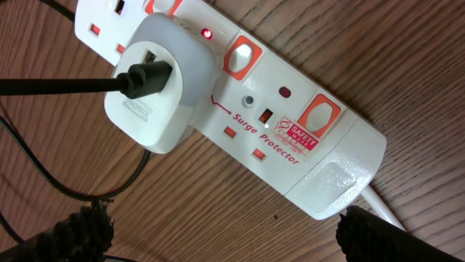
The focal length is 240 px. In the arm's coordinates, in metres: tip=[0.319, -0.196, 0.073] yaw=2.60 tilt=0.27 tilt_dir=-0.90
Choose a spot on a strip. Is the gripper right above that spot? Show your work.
Strip: pixel (290, 138)
Going straight down, the gripper lands at: (253, 158)
Offset right in the picture ≈ 0.021 m
Offset up in the picture ≈ 0.015 m
Picture right, in the arm's axes = (cos(yaw), sin(yaw)) = (cos(2.60), sin(2.60)) = (-0.857, 0.516)
Picture up, in the arm's axes = (-sin(yaw), cos(yaw)) = (-0.516, -0.857)
Move = offset right × picture right + offset up × picture up = 0.021 × (-0.857, 0.516) + 0.015 × (-0.516, -0.857) = (-0.026, -0.002) m
Goal = tip + move = (0.319, -0.196) + (-0.026, -0.002) = (0.293, -0.198) m
Distance to move = √((-0.026)² + (-0.002)²) = 0.026 m
Lined up (within 0.02 m)? 0.026 ≥ 0.02, so no
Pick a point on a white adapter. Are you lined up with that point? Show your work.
White adapter: pixel (154, 118)
Going straight down, the gripper lands at: (253, 158)
Offset right in the picture ≈ -0.044 m
Offset up in the picture ≈ 0.032 m
Picture right, in the arm's axes = (cos(yaw), sin(yaw)) = (cos(2.60), sin(2.60)) = (-0.857, 0.516)
Picture up, in the arm's axes = (-sin(yaw), cos(yaw)) = (-0.516, -0.857)
Move = offset right × picture right + offset up × picture up = -0.044 × (-0.857, 0.516) + 0.032 × (-0.516, -0.857) = (0.021, -0.050) m
Goal = tip + move = (0.319, -0.196) + (0.021, -0.050) = (0.340, -0.246) m
Distance to move = √(0.021² + (-0.050)²) = 0.054 m
Lined up (within 0.02 m)? 0.054 ≥ 0.02, so no
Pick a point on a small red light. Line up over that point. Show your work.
Small red light: pixel (207, 33)
Going straight down, the gripper lands at: (253, 158)
Offset right in the picture ≈ -0.029 m
Offset up in the picture ≈ 0.071 m
Picture right, in the arm's axes = (cos(yaw), sin(yaw)) = (cos(2.60), sin(2.60)) = (-0.857, 0.516)
Picture up, in the arm's axes = (-sin(yaw), cos(yaw)) = (-0.516, -0.857)
Move = offset right × picture right + offset up × picture up = -0.029 × (-0.857, 0.516) + 0.071 × (-0.516, -0.857) = (-0.012, -0.076) m
Goal = tip + move = (0.319, -0.196) + (-0.012, -0.076) = (0.307, -0.272) m
Distance to move = √((-0.012)² + (-0.076)²) = 0.077 m
Already lined up (within 0.02 m)? 0.077 ≥ 0.02, so no
